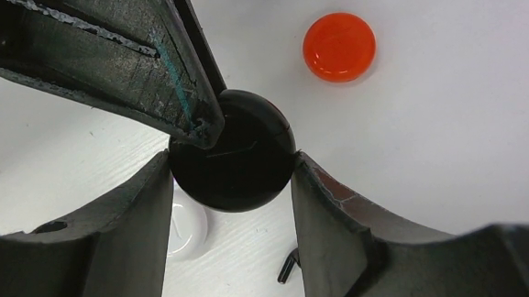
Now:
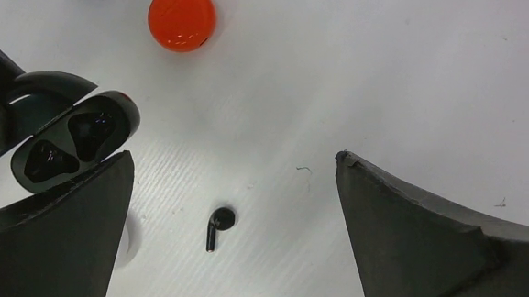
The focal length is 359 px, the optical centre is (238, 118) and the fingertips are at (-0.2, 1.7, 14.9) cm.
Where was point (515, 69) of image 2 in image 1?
out of view
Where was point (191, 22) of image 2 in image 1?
[349, 57]
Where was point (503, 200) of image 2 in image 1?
out of view
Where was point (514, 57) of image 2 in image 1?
out of view
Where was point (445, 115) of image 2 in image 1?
out of view
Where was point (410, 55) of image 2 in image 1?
out of view
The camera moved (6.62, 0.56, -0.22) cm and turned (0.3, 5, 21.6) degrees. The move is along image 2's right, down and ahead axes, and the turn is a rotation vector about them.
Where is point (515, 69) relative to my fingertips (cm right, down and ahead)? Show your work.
Match in image 1: out of view, so can't triangulate
Depth: about 23.0 cm
Right of the camera: about 18.0 cm
Down from the camera: about -3.2 cm
From the fingertips = (right, down, depth) - fingertips = (18.0, -3.2, 23.0) - (-0.2, 1.7, 14.9) = (18.2, -4.9, 8.1) cm
Between the fingers? no
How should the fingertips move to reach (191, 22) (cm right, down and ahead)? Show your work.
Match in image 1: (349, 57)
Lens distortion: small
With the camera's turn undone = (349, 57) rotated by (-0.3, -5, -21.6) degrees = (287, 30)
Disparity in x = 287 - 191 = 96 px
Pixels from centre = 287 - 238 = 49 px
Depth = (focal length * move right - pixels from centre * move ahead) / disparity = (359 * 6.62 - 49 * (-0.22)) / 96 = (2376.58 - (-10.78)) / 96 = 2387.36 / 96 = 24.9 cm
Right of the camera = (x - centre x) * depth / focal length = (191 - 238) * 24.9 / 359 = -3.3 cm
Down from the camera = (y - centre y) * depth / focal length = (22 - 118) * 24.9 / 359 = -6.7 cm
From the fingertips = (right, down, depth) - fingertips = (-3.3, -6.7, 24.9) - (-0.2, 1.7, 14.9) = (-3.1, -8.4, 10.0) cm
Between the fingers? no
